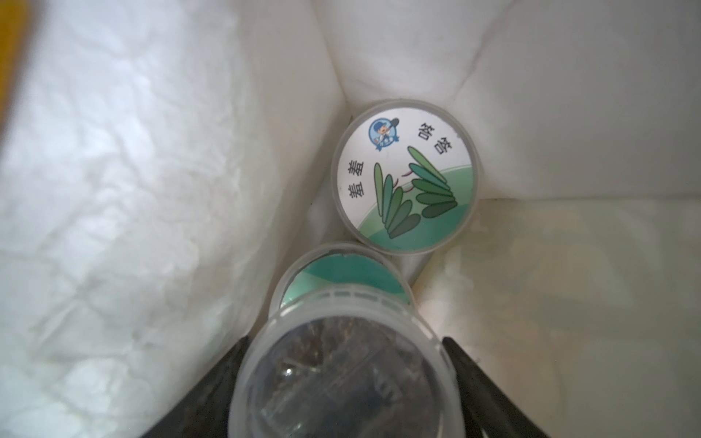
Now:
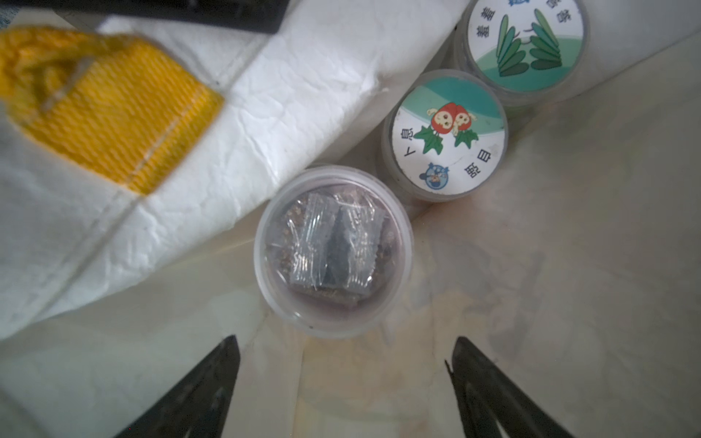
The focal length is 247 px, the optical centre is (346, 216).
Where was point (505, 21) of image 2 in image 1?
[378, 171]
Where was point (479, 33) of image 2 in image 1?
[352, 193]
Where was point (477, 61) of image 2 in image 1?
[359, 227]
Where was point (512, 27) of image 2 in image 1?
[387, 176]
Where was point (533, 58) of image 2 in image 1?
[423, 205]
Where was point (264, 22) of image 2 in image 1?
moved
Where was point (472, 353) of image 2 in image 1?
on the gripper
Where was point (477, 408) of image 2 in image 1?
on the gripper
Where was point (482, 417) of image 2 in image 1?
on the gripper
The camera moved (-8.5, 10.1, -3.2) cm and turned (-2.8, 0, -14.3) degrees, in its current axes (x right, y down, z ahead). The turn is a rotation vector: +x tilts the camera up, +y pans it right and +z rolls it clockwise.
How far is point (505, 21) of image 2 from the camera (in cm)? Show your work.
Match in image 1: (378, 171)
Lens distortion: small, but non-square pixels can throw off triangulation
Depth ≈ 16.9 cm
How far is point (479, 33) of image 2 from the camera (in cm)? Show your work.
Match in image 1: (352, 193)
Lens distortion: small, but non-square pixels can throw off triangulation
Depth ≈ 17.0 cm
